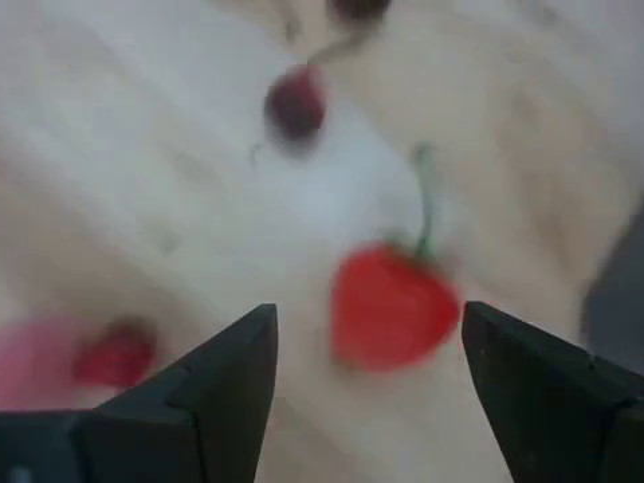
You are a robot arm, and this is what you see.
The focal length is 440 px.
How far from the dark cherry located at (297, 106) is the spot at pixel (424, 358), in centimeters? No need to be exact. Answer in JSON.
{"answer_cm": 10}
Range to the spot at pixel (199, 175), in centimeters? No need to be exact. Answer in JSON.
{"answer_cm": 16}
How far off is the spot at pixel (428, 298) from the spot at pixel (161, 279), in centimeters? No need to be exact. Answer in JSON.
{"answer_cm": 9}
How far is the dark cherry located at (297, 106) from where the picture was taken, in centimeters? No need to be exact. Answer in JSON.
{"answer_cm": 15}
